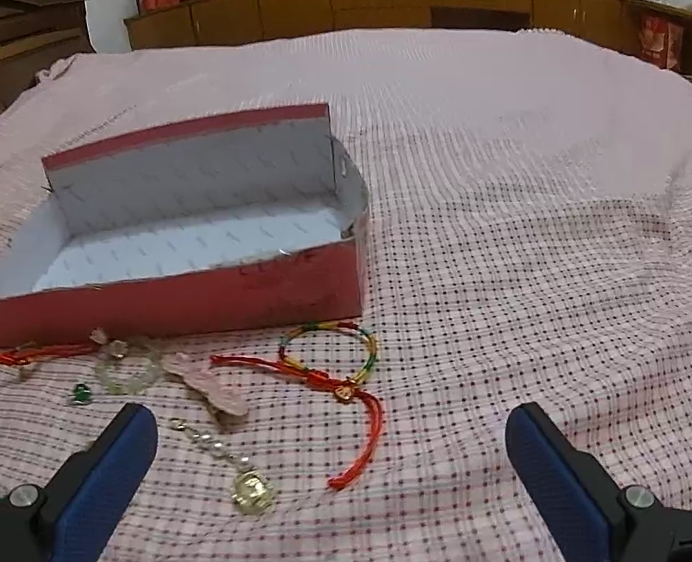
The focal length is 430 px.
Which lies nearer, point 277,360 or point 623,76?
point 277,360

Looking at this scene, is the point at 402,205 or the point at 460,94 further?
the point at 460,94

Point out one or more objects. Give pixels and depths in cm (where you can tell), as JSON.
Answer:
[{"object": "bead chain", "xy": [253, 491]}, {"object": "pink bow", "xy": [208, 384], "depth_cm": 20.2}, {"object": "multicolour bracelet", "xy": [329, 349]}, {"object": "box", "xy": [190, 304], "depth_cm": 22.5}, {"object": "clear bead bracelet", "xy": [128, 370]}, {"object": "gold charm", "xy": [344, 392], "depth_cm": 19.4}]

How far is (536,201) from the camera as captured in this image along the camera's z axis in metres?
0.314

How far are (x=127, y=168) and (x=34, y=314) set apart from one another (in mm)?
167

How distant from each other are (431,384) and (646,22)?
2.371 meters

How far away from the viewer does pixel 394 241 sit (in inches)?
11.70

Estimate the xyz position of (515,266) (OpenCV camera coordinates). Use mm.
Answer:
(111, -10, 263)

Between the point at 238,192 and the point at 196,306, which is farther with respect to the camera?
the point at 238,192

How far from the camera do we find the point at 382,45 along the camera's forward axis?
0.912 metres

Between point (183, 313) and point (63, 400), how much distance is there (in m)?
0.090

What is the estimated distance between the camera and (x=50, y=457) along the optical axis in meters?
0.163

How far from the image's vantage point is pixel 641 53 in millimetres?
1584

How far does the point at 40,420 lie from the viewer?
0.182m

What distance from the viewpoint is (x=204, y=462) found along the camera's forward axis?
0.557ft

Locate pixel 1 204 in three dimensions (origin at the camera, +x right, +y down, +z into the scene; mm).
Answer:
(-488, -112, 448)

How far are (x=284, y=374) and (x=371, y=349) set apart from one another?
47 millimetres

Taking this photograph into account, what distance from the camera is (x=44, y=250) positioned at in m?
0.313
